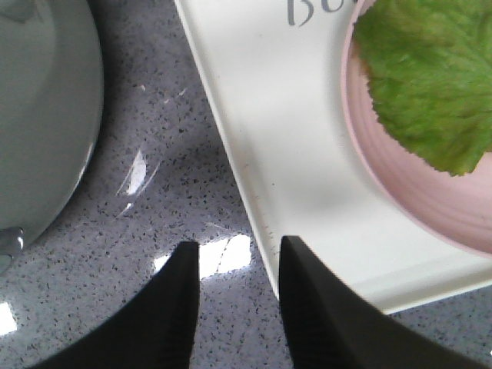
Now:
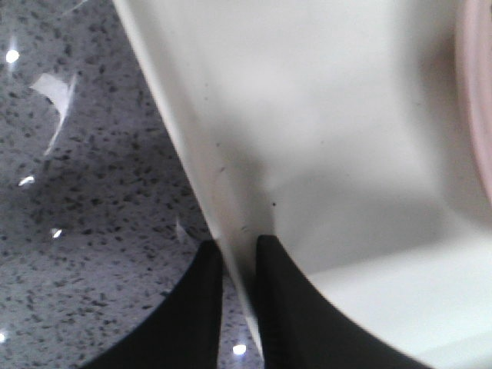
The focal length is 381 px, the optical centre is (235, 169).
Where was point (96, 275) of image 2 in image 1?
[191, 222]
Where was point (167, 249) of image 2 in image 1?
[229, 208]
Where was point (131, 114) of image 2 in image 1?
[217, 137]
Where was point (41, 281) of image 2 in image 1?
[162, 225]
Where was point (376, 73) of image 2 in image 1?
[334, 119]
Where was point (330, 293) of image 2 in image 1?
[318, 239]
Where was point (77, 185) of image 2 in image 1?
[187, 172]
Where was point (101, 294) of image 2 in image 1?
[192, 234]
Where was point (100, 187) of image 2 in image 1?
[198, 174]
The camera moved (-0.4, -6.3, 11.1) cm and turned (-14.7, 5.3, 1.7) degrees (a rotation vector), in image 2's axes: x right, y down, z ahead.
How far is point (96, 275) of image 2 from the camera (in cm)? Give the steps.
Match in image 1: (191, 222)
Lens distortion: small
Corrected for the turn = (191, 222) rotated by (14.7, -5.3, -1.7) degrees = (155, 126)
Disparity in y = 126 − 275 = -149 px
Pixels from centre = 126 − 169 = -43 px
Depth = (focal length × move down − pixels from centre × move ahead) ÷ disparity = (381 × (-6.3) − (-43) × 11.1) ÷ (-149) = (-2400.3 − (-477.3)) ÷ (-149) = -1923 ÷ (-149) = 12.9 cm
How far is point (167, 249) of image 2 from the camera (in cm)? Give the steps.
Match in image 1: (229, 208)
Lens distortion: small
Corrected for the turn = (229, 208) rotated by (14.7, -5.3, -1.7) degrees = (193, 110)
Disparity in y = 110 − 249 = -139 px
Pixels from centre = 110 − 169 = -59 px
Depth = (focal length × move down − pixels from centre × move ahead) ÷ disparity = (381 × (-6.3) − (-59) × 11.1) ÷ (-139) = (-2400.3 − (-654.9)) ÷ (-139) = -1745.4 ÷ (-139) = 12.6 cm
